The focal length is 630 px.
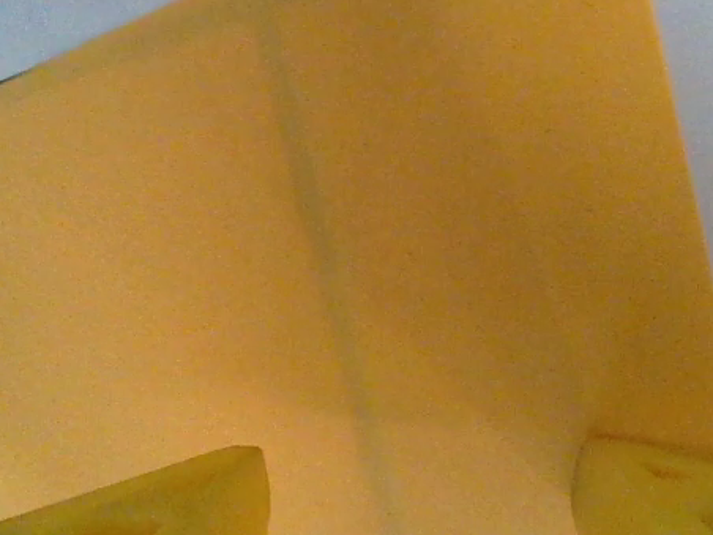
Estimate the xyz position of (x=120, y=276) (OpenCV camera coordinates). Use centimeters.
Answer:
(-4.3, 0.2, 11.9)

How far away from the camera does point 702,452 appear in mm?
82

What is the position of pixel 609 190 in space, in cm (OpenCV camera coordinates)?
(3.3, -1.0, 7.9)

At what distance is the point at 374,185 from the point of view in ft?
0.305

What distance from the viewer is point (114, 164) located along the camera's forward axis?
0.113 m

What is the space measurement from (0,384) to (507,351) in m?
0.112

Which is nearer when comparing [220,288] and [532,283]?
[532,283]

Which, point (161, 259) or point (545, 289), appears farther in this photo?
point (161, 259)

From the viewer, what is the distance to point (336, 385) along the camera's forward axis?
105 millimetres

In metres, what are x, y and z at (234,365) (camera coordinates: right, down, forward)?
(-0.021, 0.017, 0.113)

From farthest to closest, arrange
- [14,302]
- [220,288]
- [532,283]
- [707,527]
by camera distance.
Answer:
[14,302]
[220,288]
[532,283]
[707,527]

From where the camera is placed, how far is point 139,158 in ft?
0.361

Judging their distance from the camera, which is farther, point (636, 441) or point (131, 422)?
point (131, 422)

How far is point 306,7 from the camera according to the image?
90 millimetres

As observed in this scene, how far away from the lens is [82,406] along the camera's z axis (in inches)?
5.23

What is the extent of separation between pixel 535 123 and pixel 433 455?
54mm

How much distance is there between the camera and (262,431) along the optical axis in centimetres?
11.4

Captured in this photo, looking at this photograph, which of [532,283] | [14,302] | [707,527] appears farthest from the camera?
[14,302]

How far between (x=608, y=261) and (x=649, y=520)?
32 mm

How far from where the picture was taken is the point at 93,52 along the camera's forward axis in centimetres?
10.8

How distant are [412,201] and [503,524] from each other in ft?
0.175

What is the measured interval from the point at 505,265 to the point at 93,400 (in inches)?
3.54
